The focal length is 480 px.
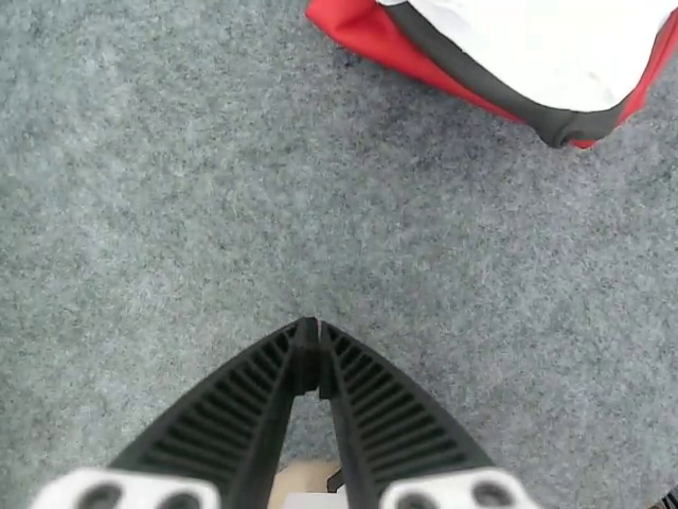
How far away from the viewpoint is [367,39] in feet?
0.685

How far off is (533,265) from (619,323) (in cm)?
4.7

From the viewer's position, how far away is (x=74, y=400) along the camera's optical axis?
0.773 ft

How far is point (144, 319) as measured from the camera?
0.765 ft

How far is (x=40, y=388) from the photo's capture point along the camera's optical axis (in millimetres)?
237

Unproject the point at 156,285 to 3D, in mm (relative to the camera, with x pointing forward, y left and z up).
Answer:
(232, 93, -15)

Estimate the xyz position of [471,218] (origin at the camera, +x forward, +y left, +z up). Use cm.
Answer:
(22.2, -5.8, 1.7)

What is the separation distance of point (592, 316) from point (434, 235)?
81mm

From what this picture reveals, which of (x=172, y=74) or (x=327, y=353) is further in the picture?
(x=172, y=74)

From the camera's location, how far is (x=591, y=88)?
16.2 cm

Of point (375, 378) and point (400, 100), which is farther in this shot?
point (400, 100)

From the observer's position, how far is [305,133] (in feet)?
0.731

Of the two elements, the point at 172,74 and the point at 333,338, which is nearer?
the point at 333,338

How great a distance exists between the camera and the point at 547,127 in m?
0.181

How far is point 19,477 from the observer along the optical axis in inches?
9.35

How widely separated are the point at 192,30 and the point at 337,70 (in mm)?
71

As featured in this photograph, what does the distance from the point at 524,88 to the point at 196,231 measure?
0.511 ft
